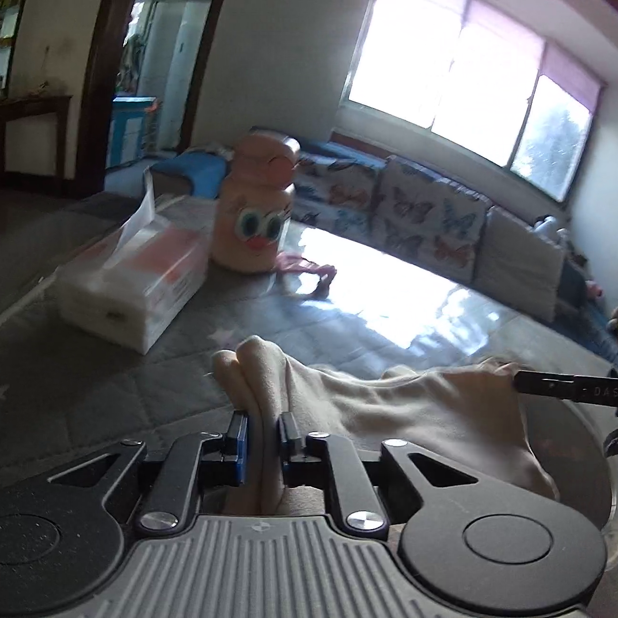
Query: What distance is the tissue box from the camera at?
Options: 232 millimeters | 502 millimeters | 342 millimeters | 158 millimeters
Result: 232 millimeters
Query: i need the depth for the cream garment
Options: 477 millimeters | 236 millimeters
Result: 236 millimeters
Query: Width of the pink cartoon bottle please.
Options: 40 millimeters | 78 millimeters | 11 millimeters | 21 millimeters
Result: 78 millimeters
